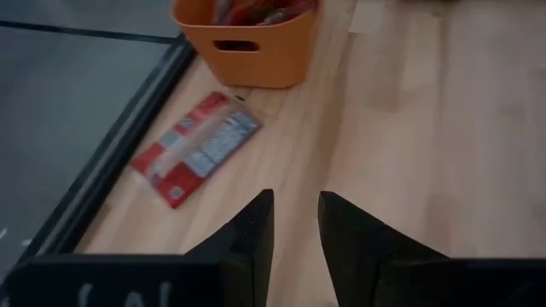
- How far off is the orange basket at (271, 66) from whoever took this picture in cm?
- 37 centimeters
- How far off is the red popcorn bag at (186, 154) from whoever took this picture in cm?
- 36 centimeters
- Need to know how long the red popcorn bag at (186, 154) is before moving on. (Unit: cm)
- 16 centimeters
